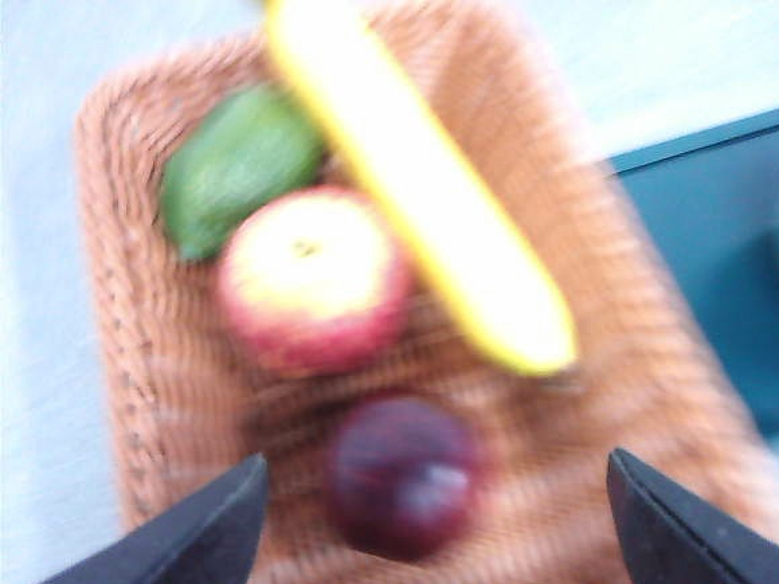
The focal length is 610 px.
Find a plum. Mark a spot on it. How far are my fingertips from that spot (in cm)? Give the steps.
Where the fingertips would meet: at (444, 469), depth ≈ 12.3 cm
Plum: at (403, 477), depth ≈ 18.9 cm
Ahead = object depth − fingertip depth = 18.9 − 12.3 = 6.6 cm
Right of the fingertips ≈ -1.2 cm
Down from the fingertips ≈ 1.8 cm
Straight-line distance = √(ahead² + right² + down²) = √(6.6² + (-1.2)² + 1.8²) = 6.9 cm
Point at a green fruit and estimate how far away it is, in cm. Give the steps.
Position in the image: (235, 167)
Edges: (164, 217), (303, 114)
Span in the image = √((303 − 164)² + (217 − 114)²) = 173 px
Actual span ≈ 7.1 cm
Depth = focal length × actual span ÷ span in the image = 610 × 7.1 ÷ 173 = 25.0 cm
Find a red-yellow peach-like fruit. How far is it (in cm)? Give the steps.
Position in the image: (310, 275)
Edges: (264, 207), (361, 359)
Span in the image = √((361 − 264)² + (359 − 207)²) = 180 px
Actual span ≈ 6.5 cm
Depth = focal length × actual span ÷ span in the image = 610 × 6.5 ÷ 180 = 22.0 cm
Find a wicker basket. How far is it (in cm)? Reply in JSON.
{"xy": [148, 403], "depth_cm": 20.7}
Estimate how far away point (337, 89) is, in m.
0.242
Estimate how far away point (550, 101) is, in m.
0.252
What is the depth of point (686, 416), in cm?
20.8
